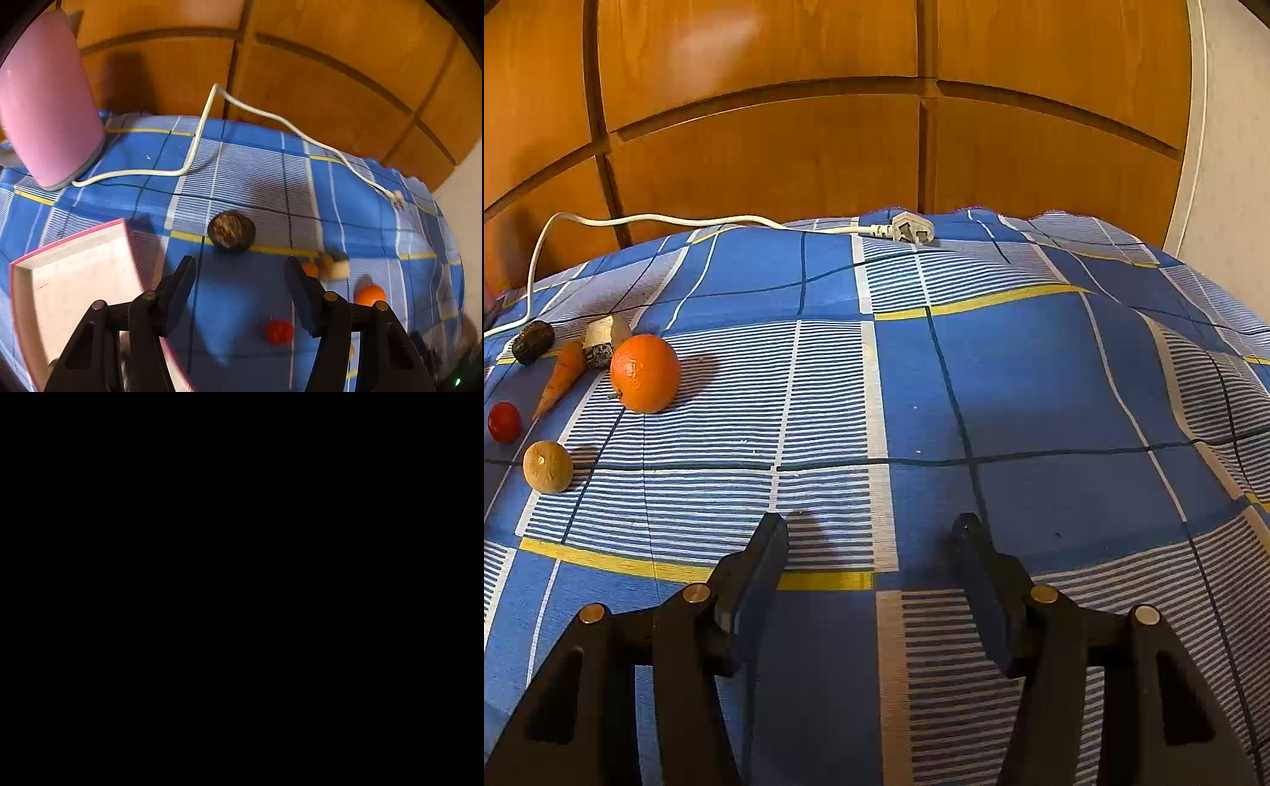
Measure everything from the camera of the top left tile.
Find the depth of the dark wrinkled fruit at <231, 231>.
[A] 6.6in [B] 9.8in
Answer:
[A]
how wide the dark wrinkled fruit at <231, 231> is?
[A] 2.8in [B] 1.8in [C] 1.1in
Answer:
[B]
